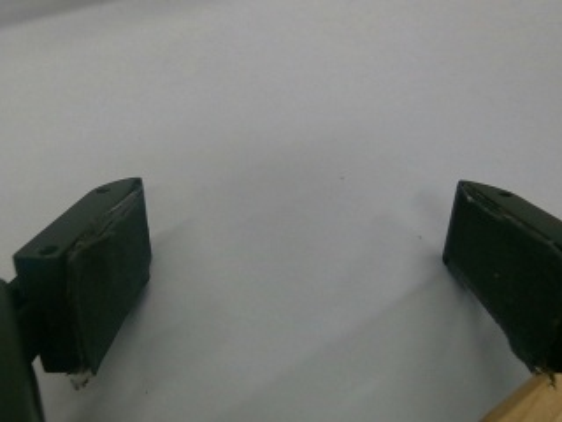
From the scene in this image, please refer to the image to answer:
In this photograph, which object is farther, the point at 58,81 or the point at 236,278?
the point at 58,81

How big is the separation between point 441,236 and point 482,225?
0.03 meters

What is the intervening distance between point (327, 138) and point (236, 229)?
0.151 ft

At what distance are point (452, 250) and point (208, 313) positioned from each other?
6.4cm

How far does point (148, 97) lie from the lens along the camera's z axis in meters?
0.14

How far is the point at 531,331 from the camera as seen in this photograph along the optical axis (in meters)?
0.07

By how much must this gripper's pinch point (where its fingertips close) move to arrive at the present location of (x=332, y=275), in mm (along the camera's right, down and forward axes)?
(6, 15, -11)

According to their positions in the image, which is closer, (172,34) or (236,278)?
(236,278)

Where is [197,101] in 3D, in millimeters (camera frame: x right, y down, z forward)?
(-30, -40, 137)

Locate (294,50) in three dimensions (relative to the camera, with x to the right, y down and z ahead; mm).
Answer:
(5, -66, 156)

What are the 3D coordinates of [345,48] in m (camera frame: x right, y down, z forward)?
(0.027, -0.067, 0.158)

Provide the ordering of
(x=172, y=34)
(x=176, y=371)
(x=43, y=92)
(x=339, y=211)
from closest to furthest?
(x=176, y=371)
(x=339, y=211)
(x=43, y=92)
(x=172, y=34)

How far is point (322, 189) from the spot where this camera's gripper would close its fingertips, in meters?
0.01

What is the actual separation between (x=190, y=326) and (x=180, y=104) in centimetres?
8.0

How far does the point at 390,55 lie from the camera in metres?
0.16

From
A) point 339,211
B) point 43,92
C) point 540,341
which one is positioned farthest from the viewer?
point 43,92

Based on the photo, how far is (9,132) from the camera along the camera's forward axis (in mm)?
126

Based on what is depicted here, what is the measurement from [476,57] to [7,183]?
0.586 ft

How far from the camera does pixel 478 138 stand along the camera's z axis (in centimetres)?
13.1

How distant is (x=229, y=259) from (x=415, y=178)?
0.207 feet

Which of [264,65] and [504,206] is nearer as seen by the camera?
[504,206]

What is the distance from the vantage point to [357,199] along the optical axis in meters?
0.12

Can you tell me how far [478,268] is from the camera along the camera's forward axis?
0.262 ft

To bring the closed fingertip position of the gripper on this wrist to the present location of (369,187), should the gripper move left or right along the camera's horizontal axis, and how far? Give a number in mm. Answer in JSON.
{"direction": "right", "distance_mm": 19}

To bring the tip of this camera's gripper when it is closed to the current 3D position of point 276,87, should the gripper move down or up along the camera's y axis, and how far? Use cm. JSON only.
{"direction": "up", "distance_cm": 4.8}

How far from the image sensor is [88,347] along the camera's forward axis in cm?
6.2

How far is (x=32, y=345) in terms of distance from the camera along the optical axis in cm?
5.7
